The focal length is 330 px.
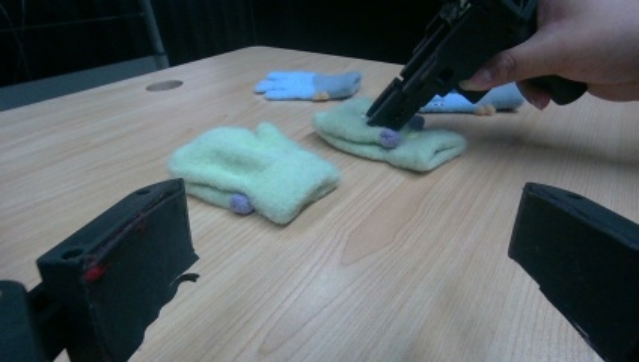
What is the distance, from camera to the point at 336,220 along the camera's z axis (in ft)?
0.66

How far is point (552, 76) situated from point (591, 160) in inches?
3.12

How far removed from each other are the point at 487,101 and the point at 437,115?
5.1 centimetres

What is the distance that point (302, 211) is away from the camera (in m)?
0.21

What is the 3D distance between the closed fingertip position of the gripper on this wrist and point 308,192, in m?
0.09

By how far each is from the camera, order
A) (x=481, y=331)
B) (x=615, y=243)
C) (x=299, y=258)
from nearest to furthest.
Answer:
1. (x=615, y=243)
2. (x=481, y=331)
3. (x=299, y=258)

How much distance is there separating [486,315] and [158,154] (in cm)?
27.0

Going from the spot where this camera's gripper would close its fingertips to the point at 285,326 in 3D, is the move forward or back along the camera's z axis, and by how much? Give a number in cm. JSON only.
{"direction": "forward", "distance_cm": 3.1}

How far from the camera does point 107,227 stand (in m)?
0.06

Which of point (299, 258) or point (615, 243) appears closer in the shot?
point (615, 243)

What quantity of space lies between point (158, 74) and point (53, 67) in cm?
134.6

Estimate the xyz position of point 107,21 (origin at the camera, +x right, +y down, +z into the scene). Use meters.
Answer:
(-0.962, -0.724, 1.473)

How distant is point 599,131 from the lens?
0.948 ft

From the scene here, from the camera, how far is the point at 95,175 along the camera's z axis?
259 millimetres

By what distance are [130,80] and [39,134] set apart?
191 millimetres

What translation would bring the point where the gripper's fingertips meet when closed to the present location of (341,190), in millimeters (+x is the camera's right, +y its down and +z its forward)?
(6, -1, 115)

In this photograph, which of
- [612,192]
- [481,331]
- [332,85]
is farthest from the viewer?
[332,85]

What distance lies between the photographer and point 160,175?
25.5cm

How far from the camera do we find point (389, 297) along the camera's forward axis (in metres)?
0.15

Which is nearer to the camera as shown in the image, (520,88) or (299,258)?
(299,258)

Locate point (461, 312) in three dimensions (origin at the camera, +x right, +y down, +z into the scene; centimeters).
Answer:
(6.4, 5.9, 14.7)

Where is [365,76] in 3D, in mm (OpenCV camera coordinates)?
(63, -146, 453)

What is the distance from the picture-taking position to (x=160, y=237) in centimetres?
7.6

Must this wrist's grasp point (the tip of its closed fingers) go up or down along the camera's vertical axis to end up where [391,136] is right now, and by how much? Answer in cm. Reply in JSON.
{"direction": "up", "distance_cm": 4.2}

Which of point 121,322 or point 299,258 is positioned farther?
point 299,258

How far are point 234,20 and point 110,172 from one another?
4.977 ft

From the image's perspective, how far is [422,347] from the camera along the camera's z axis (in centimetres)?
13.5
